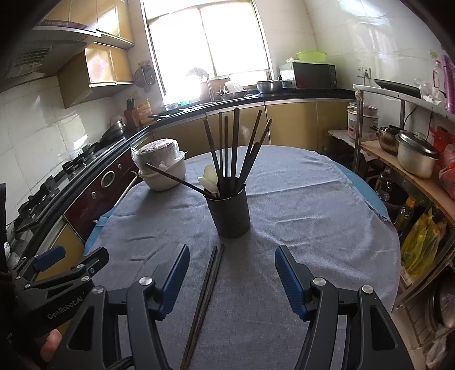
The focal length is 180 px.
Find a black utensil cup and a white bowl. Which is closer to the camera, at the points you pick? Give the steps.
Black utensil cup: pixel (229, 213), depth ≈ 31.7 cm
White bowl: pixel (158, 183), depth ≈ 54.7 cm
Compare the depths: 31.7 < 54.7
Closer: black utensil cup
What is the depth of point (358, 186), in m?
0.392
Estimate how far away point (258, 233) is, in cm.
35.2
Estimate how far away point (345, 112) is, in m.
1.090
